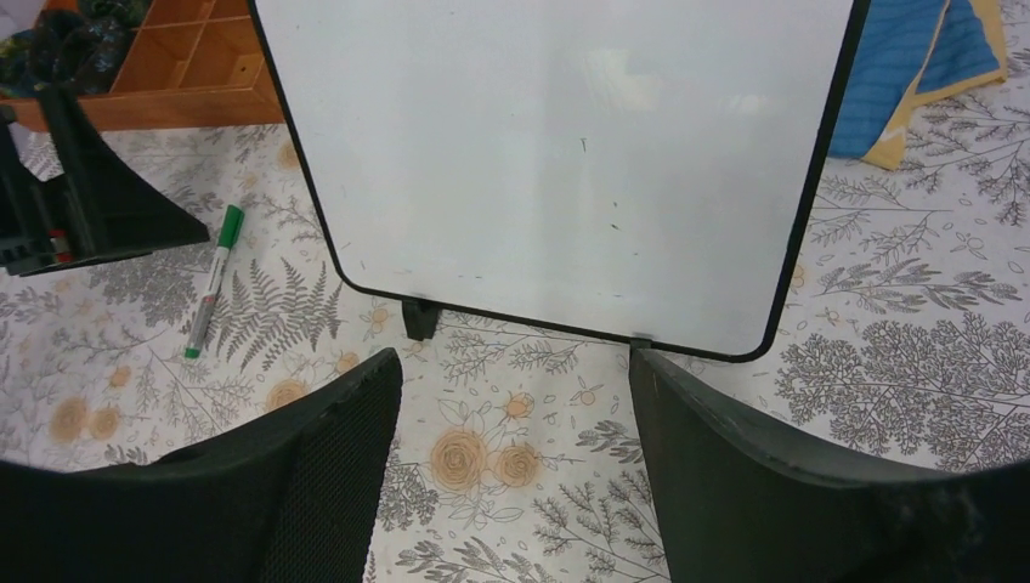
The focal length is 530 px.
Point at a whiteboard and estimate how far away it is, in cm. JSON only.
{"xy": [555, 145], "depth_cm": 27.2}
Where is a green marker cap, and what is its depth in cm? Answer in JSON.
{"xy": [233, 213], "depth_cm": 46.9}
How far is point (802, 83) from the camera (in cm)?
21.5
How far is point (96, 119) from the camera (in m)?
0.547
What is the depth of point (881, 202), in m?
0.347
